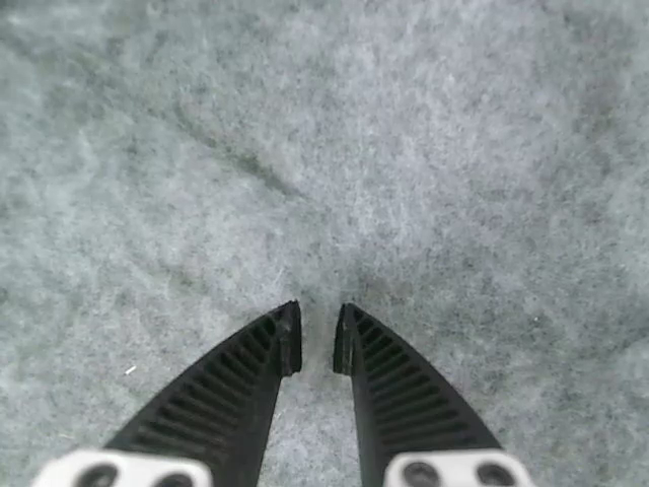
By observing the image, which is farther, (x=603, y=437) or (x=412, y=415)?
(x=603, y=437)

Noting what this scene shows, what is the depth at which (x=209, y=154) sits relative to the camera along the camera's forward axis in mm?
126

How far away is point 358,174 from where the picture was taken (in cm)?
12.9

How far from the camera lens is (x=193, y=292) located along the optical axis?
0.130 m

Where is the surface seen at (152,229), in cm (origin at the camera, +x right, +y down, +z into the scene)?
(-5.1, -0.4, 12.8)

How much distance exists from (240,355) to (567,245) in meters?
0.097

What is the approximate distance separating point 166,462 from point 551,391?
0.369 feet

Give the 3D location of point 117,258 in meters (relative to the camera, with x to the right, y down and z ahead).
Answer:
(-0.061, 0.004, 0.128)

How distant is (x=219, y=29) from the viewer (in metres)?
0.122

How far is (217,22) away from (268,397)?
0.096 m

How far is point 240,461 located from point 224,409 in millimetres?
10

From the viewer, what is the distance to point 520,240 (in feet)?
0.436

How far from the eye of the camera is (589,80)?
0.420ft

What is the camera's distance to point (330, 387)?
0.444 ft

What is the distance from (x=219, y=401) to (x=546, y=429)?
0.337 ft

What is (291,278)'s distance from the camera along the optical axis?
0.131 meters

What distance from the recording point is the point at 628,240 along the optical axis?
0.134m

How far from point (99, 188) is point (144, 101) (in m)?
0.027

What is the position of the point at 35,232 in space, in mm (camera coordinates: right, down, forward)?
(-82, -3, 126)

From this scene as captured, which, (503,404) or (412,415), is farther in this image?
(503,404)
